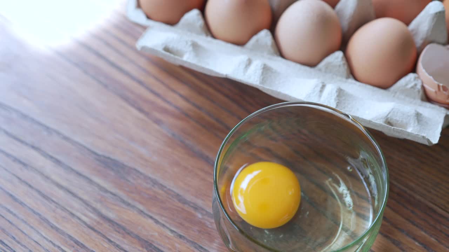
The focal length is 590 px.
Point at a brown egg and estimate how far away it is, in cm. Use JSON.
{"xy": [381, 52], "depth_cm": 36.9}
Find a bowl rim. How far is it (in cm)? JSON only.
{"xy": [313, 105], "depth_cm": 33.9}
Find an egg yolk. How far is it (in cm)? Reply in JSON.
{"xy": [266, 194], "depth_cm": 33.9}
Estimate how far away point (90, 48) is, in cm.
43.0
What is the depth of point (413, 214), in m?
0.354
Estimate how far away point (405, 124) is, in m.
0.359
